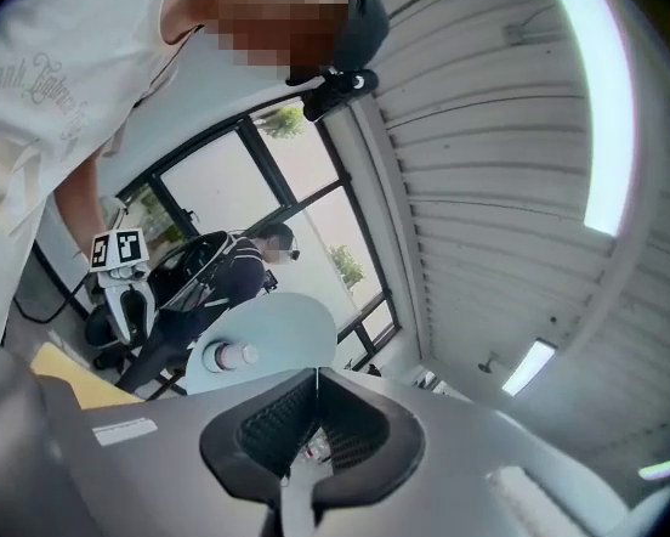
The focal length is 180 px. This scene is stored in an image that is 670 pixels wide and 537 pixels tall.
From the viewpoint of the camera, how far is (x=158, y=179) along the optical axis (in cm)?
97.5

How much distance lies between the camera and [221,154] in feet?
3.97

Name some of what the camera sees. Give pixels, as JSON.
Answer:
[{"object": "pale shade", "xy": [271, 331]}]

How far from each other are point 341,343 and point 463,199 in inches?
88.75

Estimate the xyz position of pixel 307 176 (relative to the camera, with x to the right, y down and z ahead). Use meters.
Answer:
(-0.255, -0.902, 1.686)

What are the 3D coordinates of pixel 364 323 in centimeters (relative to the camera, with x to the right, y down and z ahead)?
(46.4, 84.3, 272.7)

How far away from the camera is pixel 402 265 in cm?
226.9

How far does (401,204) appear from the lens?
1.81 metres

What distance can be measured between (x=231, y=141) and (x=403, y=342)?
138.65 inches

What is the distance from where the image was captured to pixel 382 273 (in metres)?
2.59

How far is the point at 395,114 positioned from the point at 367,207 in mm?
950

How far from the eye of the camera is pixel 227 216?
4.519 ft

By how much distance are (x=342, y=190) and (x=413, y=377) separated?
13.842 ft

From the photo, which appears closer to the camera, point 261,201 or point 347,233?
point 261,201

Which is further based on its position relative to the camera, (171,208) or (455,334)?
(455,334)

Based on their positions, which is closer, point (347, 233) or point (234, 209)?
point (234, 209)

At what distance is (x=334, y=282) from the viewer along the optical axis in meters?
2.20

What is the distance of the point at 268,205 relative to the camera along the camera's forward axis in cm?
154.3
